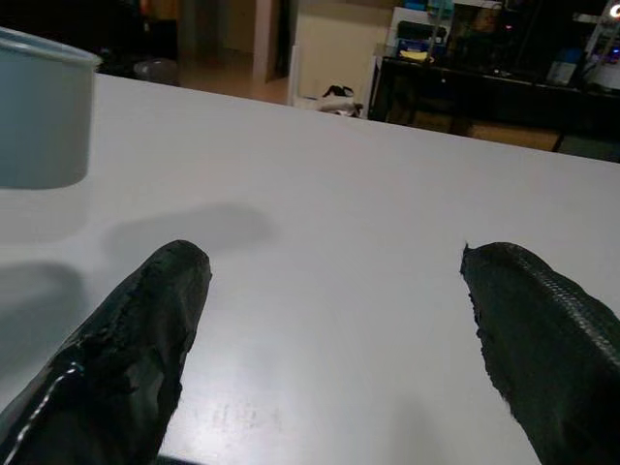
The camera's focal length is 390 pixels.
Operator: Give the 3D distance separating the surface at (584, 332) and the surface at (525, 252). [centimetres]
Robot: ~2.3 cm.
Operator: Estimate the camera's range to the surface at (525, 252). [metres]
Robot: ~0.083 m.
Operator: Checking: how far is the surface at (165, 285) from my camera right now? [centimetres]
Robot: ~7.7 cm.
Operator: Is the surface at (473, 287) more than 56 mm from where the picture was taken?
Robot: Yes.
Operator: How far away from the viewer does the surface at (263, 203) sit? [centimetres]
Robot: ~38.5 cm.
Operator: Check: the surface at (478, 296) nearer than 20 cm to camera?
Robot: Yes.
